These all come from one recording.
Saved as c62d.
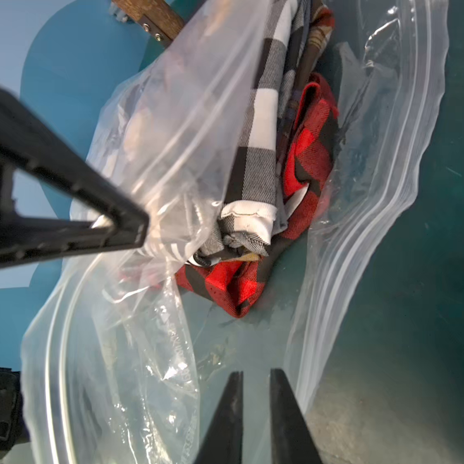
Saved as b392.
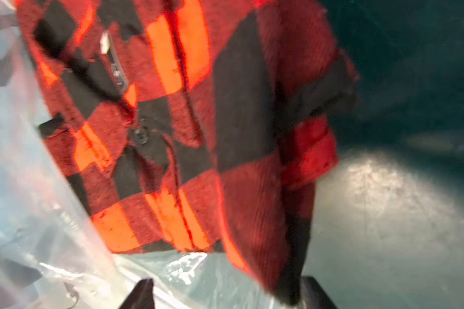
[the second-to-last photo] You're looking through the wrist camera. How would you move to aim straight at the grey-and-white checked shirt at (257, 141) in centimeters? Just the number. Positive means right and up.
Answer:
(0.4, 5.8)
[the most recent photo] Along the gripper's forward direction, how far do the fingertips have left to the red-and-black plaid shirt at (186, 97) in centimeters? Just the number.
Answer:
7.5
